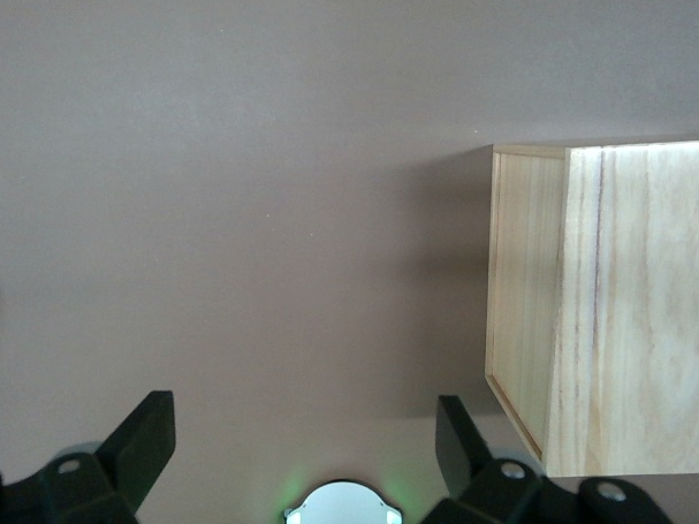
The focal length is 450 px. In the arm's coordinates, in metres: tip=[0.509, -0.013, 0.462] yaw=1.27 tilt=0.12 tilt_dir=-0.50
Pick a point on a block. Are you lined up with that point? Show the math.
Block: at (592, 371)
Going straight down, the gripper lands at: (334, 227)
Offset right in the image ~ 0.259 m
Offset up in the image ~ -0.115 m
Image right, in the arm's axes = (cos(yaw), sin(yaw)) = (cos(1.27), sin(1.27)) = (0.296, 0.955)
Image up, in the arm's axes = (-sin(yaw), cos(yaw)) = (-0.955, 0.296)
Move = offset right * image right + offset up * image up = 0.259 * (0.296, 0.955) + (-0.115) * (-0.955, 0.296) = (0.186, 0.213) m
Target = tip + move = (0.509, -0.013) + (0.186, 0.213) = (0.695, 0.200) m
Length of the move = sqrt(0.186**2 + 0.213**2) = 0.283 m
Lined up (within 0.02 m)? 0.283 >= 0.02, so no
